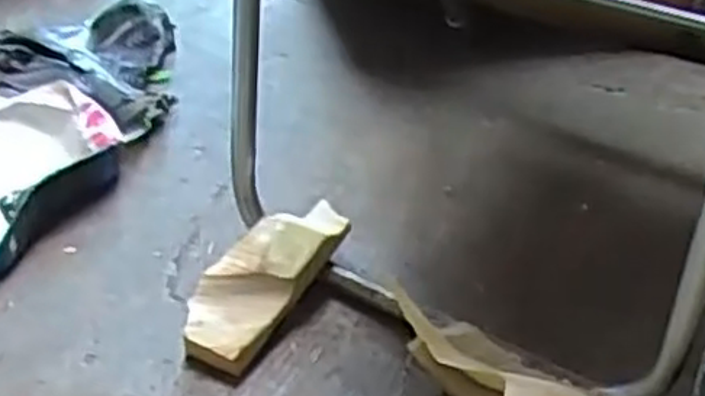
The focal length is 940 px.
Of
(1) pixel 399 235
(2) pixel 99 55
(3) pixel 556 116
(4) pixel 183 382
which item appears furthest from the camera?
(2) pixel 99 55

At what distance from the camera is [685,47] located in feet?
3.38

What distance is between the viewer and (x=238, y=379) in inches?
30.15

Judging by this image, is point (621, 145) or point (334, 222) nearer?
point (334, 222)

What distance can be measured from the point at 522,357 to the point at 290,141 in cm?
38.4

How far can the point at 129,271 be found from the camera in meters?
0.87

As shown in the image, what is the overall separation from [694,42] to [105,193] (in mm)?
647

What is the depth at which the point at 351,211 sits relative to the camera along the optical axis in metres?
0.92

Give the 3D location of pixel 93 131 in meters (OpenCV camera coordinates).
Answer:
(-0.270, -0.069, 0.993)

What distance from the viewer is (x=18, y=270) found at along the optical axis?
0.89 metres

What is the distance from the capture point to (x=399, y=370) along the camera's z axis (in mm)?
766

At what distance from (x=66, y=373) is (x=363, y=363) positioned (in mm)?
244

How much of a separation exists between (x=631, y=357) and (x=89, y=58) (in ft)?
2.33

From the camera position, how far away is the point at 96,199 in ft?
3.10

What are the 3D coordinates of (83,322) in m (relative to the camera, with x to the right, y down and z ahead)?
(-0.233, 0.108, 0.822)

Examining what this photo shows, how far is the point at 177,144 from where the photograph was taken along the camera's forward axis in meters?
1.01

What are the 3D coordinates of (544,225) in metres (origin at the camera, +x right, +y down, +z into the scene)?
(0.183, 0.026, 0.889)

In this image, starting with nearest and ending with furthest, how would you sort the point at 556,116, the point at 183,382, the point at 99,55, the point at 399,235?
the point at 183,382
the point at 399,235
the point at 556,116
the point at 99,55

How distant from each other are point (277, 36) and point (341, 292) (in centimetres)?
48.3

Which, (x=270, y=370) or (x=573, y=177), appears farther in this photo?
(x=573, y=177)

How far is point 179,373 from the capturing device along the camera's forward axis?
77.8 centimetres

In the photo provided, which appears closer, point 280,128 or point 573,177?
point 573,177

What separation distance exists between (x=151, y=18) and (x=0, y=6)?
308mm
